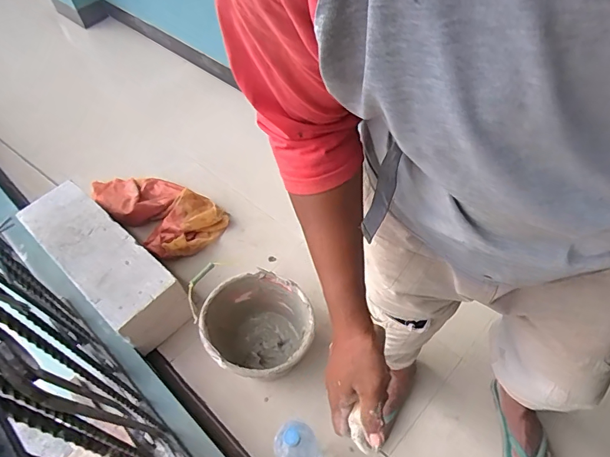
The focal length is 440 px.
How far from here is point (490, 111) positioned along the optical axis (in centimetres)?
23.6

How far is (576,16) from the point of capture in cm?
19.2

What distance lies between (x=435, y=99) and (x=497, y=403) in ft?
3.510

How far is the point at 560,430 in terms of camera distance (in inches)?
42.37

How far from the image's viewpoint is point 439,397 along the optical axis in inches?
44.99

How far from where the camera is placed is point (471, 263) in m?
0.475

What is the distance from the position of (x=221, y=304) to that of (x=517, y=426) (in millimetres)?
777

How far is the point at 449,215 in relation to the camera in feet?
1.269

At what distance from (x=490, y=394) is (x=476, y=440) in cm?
11.9

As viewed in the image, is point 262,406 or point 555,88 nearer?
point 555,88

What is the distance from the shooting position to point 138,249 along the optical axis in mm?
1232

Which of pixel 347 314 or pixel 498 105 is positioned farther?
pixel 347 314

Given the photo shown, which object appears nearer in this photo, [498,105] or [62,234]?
[498,105]

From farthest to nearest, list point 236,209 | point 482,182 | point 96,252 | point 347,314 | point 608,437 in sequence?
1. point 236,209
2. point 96,252
3. point 608,437
4. point 347,314
5. point 482,182

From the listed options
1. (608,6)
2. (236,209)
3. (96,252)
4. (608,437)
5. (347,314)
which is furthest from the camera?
(236,209)

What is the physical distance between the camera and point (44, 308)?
0.990m

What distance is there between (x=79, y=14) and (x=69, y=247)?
155.1cm

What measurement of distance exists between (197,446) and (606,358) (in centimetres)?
87.0

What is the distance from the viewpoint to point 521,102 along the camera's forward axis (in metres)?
0.229

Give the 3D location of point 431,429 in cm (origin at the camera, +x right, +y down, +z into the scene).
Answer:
(32.1, 51.1, 110.6)

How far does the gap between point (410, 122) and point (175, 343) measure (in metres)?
1.199

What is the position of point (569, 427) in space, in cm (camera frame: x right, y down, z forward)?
(65.0, 49.1, 107.2)

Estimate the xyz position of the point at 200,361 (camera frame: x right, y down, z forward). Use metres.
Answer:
(-0.300, 0.383, 1.251)
